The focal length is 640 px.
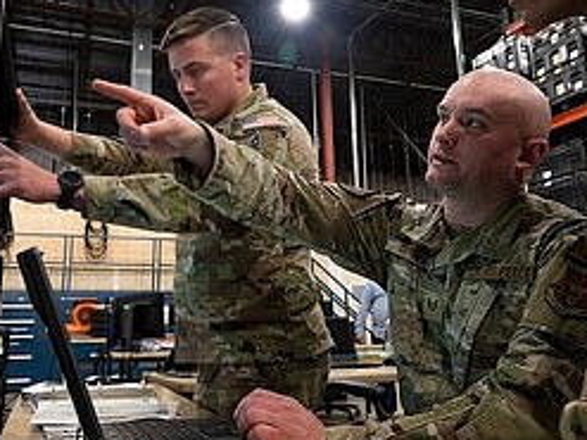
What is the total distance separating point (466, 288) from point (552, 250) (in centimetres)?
21

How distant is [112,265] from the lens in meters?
8.17

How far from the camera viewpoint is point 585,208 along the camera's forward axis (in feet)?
9.17

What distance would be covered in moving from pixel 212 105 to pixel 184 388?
1061mm

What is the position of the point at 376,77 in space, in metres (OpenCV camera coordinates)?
(1.14, -2.00, 8.83)

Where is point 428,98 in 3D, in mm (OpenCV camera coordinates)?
(2038, -1872, 9739)

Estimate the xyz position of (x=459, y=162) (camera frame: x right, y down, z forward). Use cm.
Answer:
(35, -12, 136)

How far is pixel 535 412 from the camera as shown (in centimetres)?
97

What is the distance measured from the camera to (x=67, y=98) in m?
8.54

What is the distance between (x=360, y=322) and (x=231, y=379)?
19.0ft

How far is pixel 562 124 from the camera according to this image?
3116mm

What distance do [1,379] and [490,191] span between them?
3.68 ft

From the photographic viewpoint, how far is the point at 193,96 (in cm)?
183

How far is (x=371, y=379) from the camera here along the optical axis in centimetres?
353

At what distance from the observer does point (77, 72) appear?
8.01 m

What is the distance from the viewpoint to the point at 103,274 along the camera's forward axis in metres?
8.09
